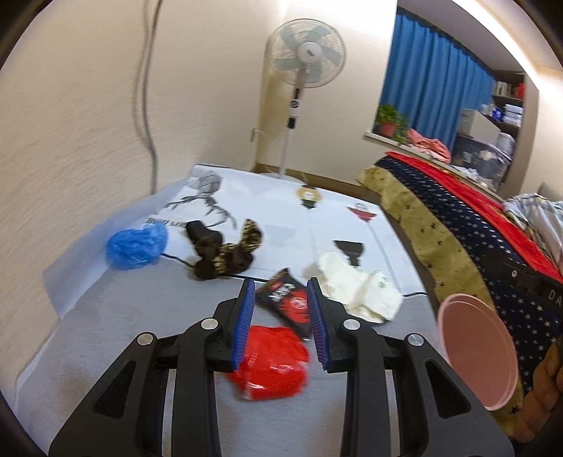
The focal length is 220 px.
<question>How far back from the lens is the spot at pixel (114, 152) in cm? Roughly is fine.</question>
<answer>21 cm</answer>
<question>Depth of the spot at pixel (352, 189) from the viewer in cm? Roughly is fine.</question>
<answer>159 cm</answer>
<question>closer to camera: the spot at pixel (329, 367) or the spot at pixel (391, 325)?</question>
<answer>the spot at pixel (329, 367)</answer>
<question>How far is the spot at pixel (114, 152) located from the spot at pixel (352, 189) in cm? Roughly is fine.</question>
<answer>159 cm</answer>
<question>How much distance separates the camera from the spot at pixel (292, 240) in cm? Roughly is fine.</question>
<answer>36 cm</answer>
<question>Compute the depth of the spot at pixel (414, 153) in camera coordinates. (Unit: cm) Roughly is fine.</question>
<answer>141 cm</answer>
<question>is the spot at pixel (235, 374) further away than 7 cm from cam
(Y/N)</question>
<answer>Y</answer>
